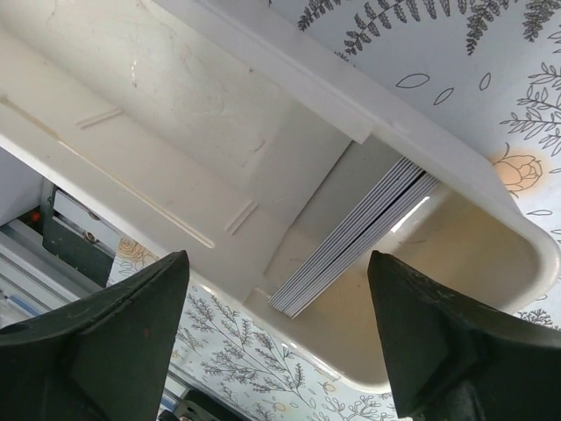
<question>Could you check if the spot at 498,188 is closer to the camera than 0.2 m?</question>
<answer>Yes</answer>
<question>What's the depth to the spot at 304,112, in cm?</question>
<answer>I'd say 16.6 cm.</answer>
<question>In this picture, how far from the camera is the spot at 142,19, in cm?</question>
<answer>17.1 cm or so.</answer>
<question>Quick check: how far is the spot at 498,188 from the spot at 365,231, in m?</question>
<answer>0.044 m</answer>
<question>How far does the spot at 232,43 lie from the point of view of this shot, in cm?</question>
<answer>The camera is 10.3 cm from the spot at 232,43.</answer>
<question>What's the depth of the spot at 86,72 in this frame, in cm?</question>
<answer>Close to 19.3 cm.</answer>
